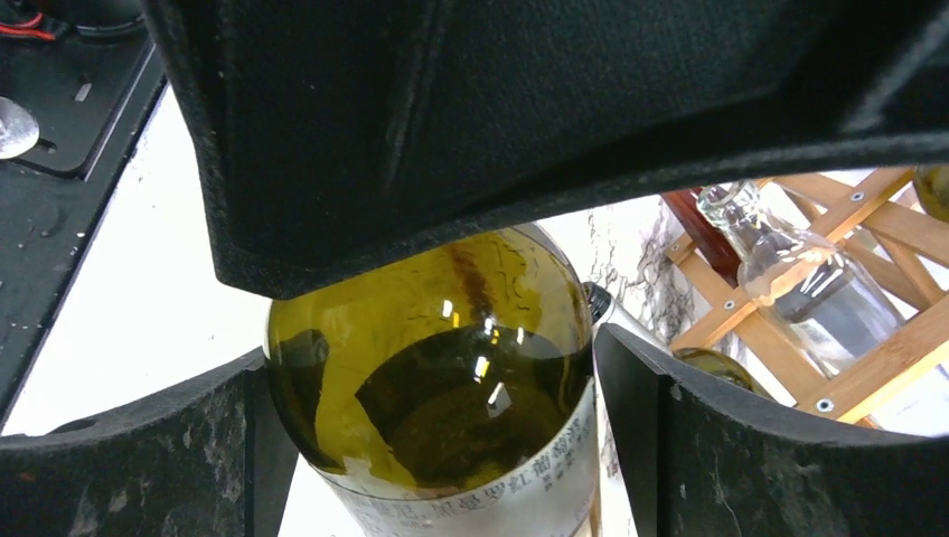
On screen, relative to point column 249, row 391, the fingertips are higher.
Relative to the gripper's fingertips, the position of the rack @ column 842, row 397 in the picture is lower.
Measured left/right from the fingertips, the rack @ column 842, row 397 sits 8 in right.
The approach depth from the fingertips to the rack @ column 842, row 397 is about 1 in.
